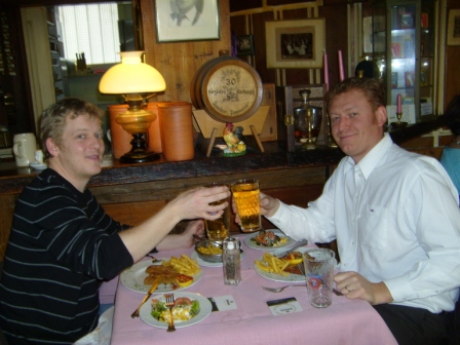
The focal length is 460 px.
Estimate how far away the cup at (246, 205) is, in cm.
140.0
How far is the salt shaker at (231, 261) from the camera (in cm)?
146.0
